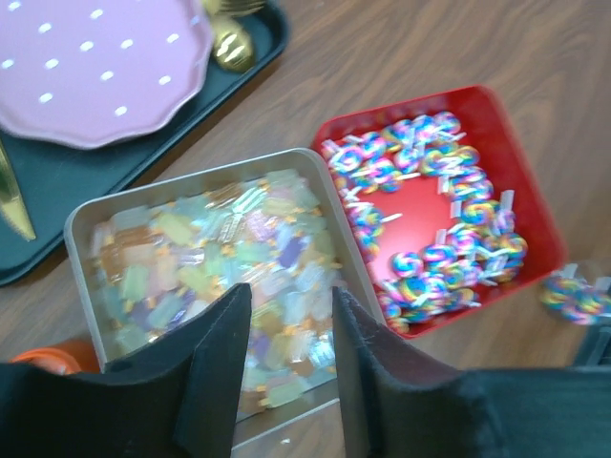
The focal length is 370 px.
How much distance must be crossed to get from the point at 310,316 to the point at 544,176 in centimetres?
31.1

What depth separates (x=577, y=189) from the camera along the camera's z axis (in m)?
0.420

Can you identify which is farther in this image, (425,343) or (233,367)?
(425,343)

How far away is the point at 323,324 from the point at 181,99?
221 millimetres

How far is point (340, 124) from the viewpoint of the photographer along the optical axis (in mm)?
314

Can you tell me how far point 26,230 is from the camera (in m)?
0.277

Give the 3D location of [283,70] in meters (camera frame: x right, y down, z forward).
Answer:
(-0.028, -0.158, 0.361)

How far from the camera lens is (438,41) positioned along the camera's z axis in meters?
0.415

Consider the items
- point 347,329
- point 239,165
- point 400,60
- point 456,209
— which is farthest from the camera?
point 400,60

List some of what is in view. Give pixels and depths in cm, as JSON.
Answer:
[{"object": "black tray", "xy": [76, 181], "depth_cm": 29.4}, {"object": "red tray", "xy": [412, 218], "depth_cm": 35.9}, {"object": "grey tin", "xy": [182, 181], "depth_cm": 26.8}, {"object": "pink plate", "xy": [86, 67], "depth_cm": 30.5}, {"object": "gold spoon", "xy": [232, 43], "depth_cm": 34.2}, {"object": "pastel gummies", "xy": [210, 258], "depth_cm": 29.8}]

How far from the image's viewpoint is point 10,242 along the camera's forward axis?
10.81 inches

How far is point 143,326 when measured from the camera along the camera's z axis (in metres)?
0.274

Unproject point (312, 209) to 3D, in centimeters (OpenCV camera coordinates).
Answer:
(0.1, -2.0, 32.7)

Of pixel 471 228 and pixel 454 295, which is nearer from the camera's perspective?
pixel 454 295

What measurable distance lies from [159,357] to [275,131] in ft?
0.965

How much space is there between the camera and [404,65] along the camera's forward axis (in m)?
0.397

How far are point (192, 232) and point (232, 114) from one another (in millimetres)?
118

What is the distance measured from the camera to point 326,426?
0.996ft
